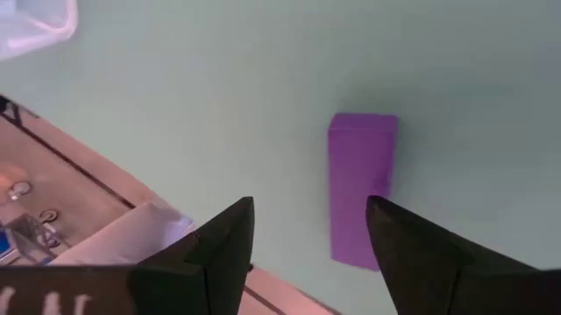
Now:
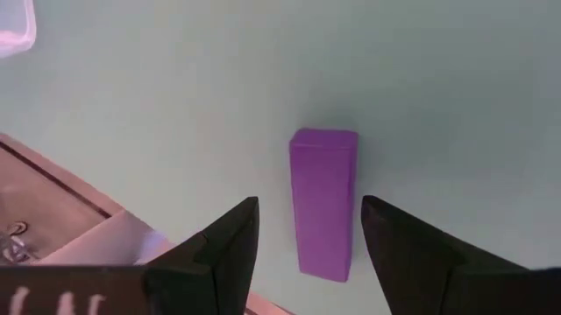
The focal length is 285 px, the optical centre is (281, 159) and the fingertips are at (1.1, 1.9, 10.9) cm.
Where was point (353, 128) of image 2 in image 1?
[394, 113]
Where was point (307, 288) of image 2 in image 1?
[336, 275]
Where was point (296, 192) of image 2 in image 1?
[332, 178]
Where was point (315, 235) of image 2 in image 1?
[351, 221]
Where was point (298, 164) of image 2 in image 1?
[334, 150]
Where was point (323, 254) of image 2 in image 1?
[357, 240]
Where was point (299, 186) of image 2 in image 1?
[334, 172]
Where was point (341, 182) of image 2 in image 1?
[379, 167]
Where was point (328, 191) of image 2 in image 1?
[368, 176]
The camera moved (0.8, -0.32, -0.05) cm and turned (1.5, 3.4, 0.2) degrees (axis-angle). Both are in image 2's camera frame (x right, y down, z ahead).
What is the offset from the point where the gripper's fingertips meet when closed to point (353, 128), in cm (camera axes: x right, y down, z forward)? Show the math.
In image 1: (394, 113)
Lens distortion: small
With the camera's turn undone = (394, 113) rotated by (-1.5, -3.4, -0.2) degrees = (374, 121)
Shift in x = 374 - 353 = 21 px
Pixels from centre = 374 - 281 = 93 px
Depth = (focal length * move right - pixels from centre * move ahead) / shift = (285 * 0.8 - 93 * (-0.05)) / 21 = (228 - (-4.65)) / 21 = 232.65 / 21 = 11.1 cm
Right of the camera = (x - centre x) * depth / focal length = (353 - 281) * 11.1 / 285 = 2.8 cm
Down from the camera = (y - centre y) * depth / focal length = (128 - 159) * 11.1 / 285 = -1.2 cm
From the fingertips = (right, down, depth) - fingertips = (2.8, -1.2, 11.1) - (1.1, 1.9, 10.9) = (1.7, -3.1, 0.2) cm
Between the fingers? no
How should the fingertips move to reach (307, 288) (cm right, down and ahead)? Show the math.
In image 1: (336, 275)
Lens distortion: small
With the camera's turn undone = (336, 275) rotated by (-1.5, -3.4, -0.2) degrees = (320, 282)
Shift in x = 320 - 307 = 13 px
Pixels from centre = 320 - 281 = 39 px
Depth = (focal length * move right - pixels from centre * move ahead) / shift = (285 * 0.8 - 39 * (-0.05)) / 13 = (228 - (-1.95)) / 13 = 229.95 / 13 = 17.7 cm
Right of the camera = (x - centre x) * depth / focal length = (307 - 281) * 17.7 / 285 = 1.6 cm
Down from the camera = (y - centre y) * depth / focal length = (288 - 159) * 17.7 / 285 = 8.0 cm
From the fingertips = (right, down, depth) - fingertips = (1.6, 8.0, 17.7) - (1.1, 1.9, 10.9) = (0.5, 6.1, 6.8) cm
Between the fingers? no
